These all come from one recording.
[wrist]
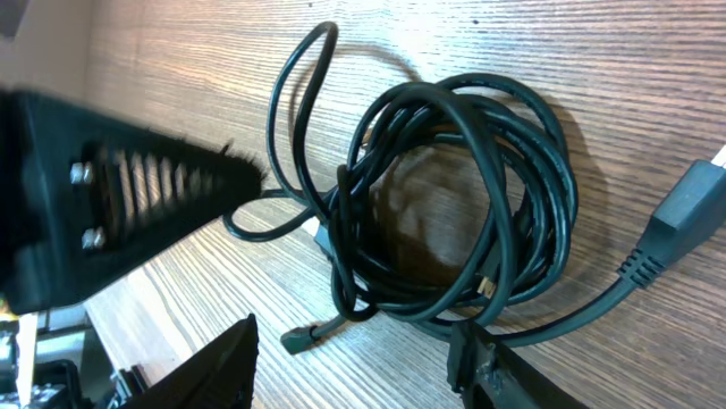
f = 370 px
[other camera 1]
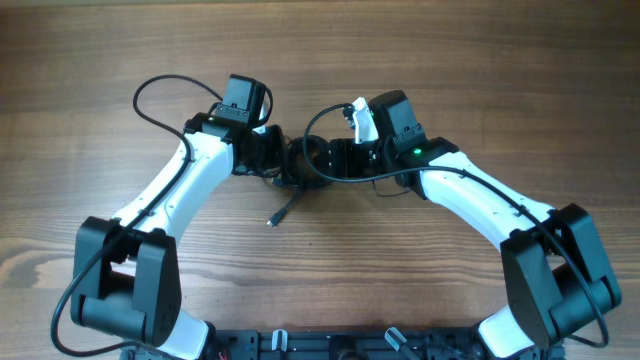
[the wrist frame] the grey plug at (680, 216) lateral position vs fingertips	9.1 cm right
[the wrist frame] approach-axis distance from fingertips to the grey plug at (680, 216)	2.1 cm
